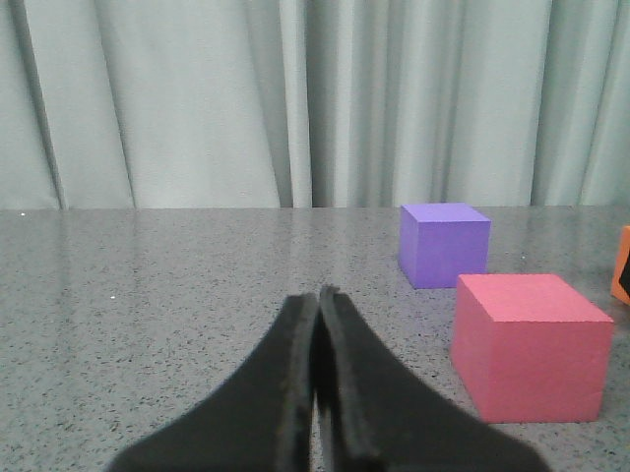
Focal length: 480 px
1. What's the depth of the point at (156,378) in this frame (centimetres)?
28.8 centimetres
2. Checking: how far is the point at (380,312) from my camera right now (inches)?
14.5 inches
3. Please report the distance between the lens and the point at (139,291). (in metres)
0.404 metres
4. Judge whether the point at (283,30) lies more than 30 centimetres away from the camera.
yep
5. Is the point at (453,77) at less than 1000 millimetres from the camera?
yep
